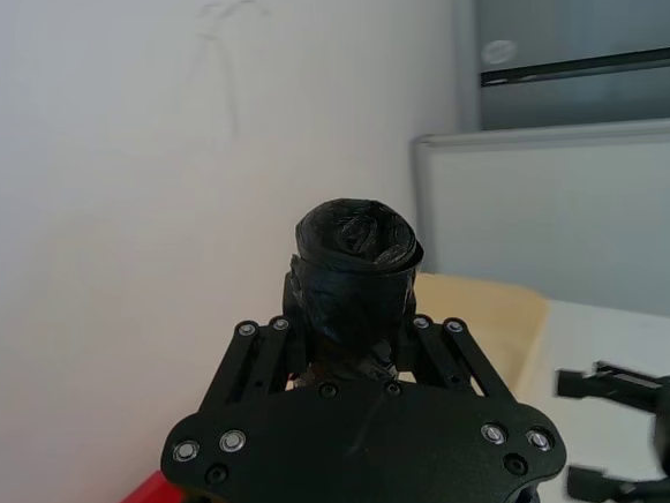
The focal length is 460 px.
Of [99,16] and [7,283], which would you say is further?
[99,16]

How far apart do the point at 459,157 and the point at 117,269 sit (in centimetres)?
59.8

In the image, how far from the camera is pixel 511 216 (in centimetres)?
79.3

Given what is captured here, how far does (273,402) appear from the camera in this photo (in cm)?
11.0

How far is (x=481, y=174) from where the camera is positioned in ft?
2.600

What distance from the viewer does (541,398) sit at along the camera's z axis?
48.5 centimetres

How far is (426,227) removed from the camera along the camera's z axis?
2.912 feet

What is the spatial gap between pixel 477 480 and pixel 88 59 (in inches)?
16.59

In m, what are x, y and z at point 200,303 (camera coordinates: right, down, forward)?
(-0.145, 0.056, 0.490)

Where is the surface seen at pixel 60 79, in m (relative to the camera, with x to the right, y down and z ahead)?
(-0.218, -0.137, 0.360)

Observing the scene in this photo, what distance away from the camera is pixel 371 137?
2.406ft

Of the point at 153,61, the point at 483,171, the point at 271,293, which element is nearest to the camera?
the point at 153,61

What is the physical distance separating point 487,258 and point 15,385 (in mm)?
730

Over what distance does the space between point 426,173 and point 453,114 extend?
0.236 m

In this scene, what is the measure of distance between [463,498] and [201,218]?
437mm

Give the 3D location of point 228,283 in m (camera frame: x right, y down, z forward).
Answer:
(-0.121, 0.036, 0.521)

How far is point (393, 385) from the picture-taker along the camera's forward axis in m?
0.115

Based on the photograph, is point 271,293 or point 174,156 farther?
point 271,293

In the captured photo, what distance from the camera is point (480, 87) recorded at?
100.1 cm

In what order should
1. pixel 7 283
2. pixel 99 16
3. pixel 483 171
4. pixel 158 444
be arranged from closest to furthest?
pixel 7 283
pixel 99 16
pixel 158 444
pixel 483 171

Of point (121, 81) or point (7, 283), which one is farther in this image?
point (121, 81)

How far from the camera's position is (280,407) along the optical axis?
0.108 metres

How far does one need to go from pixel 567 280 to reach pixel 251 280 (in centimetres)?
55.9
